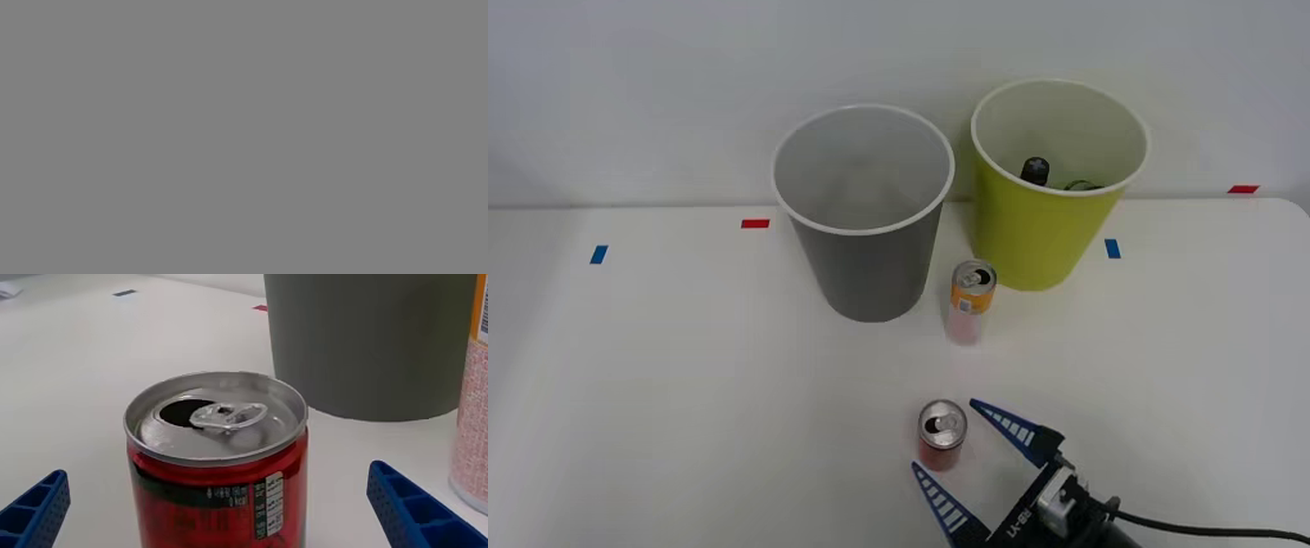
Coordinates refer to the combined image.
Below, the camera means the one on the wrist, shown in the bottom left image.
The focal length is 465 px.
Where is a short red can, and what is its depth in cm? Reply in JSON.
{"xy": [221, 543], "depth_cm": 11.7}
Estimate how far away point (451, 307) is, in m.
0.280
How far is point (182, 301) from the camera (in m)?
0.640
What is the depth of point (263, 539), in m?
0.119
